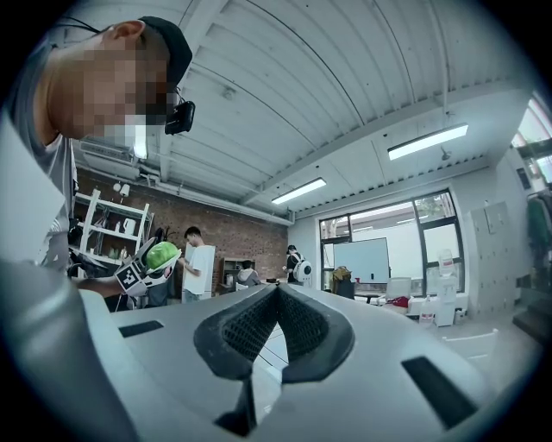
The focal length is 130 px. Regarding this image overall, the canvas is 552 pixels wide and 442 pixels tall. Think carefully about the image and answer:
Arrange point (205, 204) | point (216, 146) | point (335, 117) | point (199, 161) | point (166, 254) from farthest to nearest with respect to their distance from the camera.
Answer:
point (205, 204)
point (199, 161)
point (216, 146)
point (335, 117)
point (166, 254)

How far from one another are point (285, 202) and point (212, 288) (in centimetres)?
283.0

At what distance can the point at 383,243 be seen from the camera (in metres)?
2.066

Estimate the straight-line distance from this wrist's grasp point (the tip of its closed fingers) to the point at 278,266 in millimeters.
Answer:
4094

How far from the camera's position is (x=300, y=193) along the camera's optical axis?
231.4 cm

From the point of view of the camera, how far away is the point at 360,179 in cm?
229.0

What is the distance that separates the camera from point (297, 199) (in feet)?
11.087

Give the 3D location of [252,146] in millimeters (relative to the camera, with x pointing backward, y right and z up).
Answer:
(-1732, -356, 1082)

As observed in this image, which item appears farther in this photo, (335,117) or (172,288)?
(172,288)

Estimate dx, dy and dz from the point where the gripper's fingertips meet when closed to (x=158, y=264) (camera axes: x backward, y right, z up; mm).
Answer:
(-165, -315, -67)

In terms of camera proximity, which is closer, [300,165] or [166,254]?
[166,254]

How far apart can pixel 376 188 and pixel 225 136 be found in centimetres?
316.8

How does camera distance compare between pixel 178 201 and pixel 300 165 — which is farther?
pixel 178 201

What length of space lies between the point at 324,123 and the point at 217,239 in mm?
3018

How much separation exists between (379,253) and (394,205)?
1347 mm

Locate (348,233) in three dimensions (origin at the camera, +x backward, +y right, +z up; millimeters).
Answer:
(-3227, 1910, -350)

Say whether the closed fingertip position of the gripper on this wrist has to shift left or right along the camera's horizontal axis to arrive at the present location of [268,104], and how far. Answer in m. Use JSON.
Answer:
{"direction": "left", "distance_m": 0.080}

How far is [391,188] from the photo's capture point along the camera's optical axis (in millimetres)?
2258

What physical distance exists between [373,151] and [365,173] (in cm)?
56.5

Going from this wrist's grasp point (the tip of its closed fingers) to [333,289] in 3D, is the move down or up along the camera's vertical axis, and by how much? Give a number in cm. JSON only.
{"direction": "down", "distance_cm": 103.5}

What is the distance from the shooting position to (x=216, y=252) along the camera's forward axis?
2809 millimetres

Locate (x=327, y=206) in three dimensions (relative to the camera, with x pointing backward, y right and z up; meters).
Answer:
(-3.446, 1.396, 0.379)

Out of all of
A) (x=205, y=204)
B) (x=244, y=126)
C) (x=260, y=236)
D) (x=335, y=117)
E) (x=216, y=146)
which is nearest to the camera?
(x=335, y=117)

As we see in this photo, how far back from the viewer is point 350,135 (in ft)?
4.394

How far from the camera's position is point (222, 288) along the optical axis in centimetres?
257.6

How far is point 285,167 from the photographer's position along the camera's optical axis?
2166 millimetres

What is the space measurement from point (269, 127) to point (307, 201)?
7.630ft
